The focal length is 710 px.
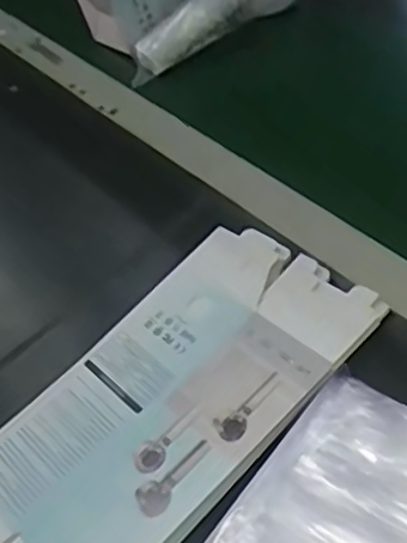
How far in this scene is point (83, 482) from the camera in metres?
0.356

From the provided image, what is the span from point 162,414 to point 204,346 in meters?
0.046

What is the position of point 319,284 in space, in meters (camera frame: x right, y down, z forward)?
(0.065, 0.007, 0.393)

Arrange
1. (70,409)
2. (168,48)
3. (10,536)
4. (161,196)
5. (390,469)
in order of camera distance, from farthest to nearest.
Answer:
(168,48) → (161,196) → (70,409) → (10,536) → (390,469)

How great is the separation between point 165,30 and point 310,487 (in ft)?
1.390

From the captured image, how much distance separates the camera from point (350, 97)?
677 mm

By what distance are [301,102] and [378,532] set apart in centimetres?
44.7

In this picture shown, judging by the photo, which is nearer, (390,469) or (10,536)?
(390,469)

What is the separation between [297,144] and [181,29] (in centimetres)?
14.7

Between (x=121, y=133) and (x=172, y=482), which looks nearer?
(x=172, y=482)

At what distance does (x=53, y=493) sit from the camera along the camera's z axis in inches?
14.10

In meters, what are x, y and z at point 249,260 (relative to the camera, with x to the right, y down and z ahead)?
(0.027, -0.006, 0.415)

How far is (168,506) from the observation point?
333mm

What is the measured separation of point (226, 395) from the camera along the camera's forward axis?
35.9cm

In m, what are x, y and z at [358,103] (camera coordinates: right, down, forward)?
(0.150, -0.161, 0.683)

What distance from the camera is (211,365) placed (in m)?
0.379

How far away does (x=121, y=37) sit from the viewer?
2.070 feet

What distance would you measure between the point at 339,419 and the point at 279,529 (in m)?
0.065

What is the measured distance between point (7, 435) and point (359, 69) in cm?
46.9

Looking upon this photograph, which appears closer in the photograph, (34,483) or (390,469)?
(390,469)

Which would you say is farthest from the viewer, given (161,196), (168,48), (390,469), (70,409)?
(168,48)

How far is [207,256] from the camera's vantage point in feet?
1.402

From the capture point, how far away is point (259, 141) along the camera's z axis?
64.2 centimetres
